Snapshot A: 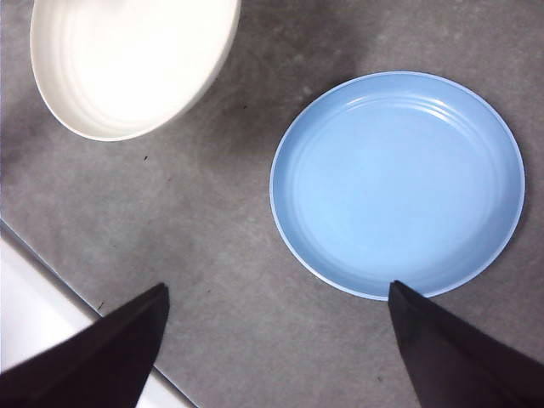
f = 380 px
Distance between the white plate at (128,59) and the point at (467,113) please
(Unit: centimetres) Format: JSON {"estimate_cm": 28.3}
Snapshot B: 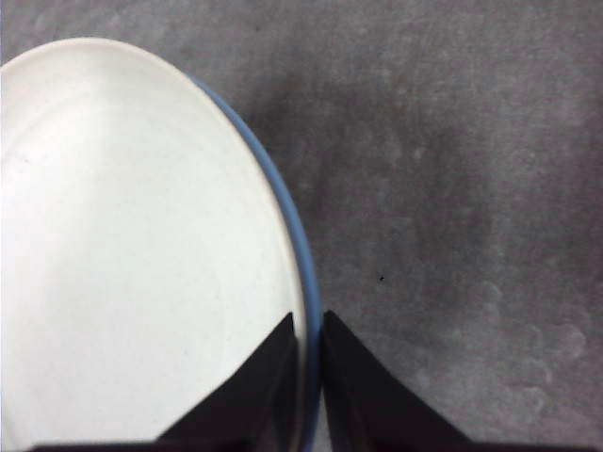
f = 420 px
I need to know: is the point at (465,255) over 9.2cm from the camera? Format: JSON {"estimate": true}
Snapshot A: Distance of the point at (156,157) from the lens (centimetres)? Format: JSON {"estimate_cm": 41.4}
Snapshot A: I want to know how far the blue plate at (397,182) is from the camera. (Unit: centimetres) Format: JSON {"estimate_cm": 33.1}
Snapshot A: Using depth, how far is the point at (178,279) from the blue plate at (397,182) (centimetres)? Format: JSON {"estimate_cm": 21.9}
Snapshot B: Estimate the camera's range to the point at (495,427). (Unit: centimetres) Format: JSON {"estimate_cm": 18.8}
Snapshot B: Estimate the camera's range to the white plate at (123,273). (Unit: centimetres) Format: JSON {"estimate_cm": 16.6}
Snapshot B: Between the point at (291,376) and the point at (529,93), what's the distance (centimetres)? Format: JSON {"estimate_cm": 19.8}
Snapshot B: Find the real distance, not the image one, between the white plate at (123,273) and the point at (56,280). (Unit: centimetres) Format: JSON {"estimate_cm": 3.7}
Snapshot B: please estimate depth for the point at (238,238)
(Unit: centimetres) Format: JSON {"estimate_cm": 14.5}
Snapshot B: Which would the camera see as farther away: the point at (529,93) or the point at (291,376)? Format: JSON {"estimate": "point at (529,93)"}
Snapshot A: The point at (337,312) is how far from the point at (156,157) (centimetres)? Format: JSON {"estimate_cm": 24.7}
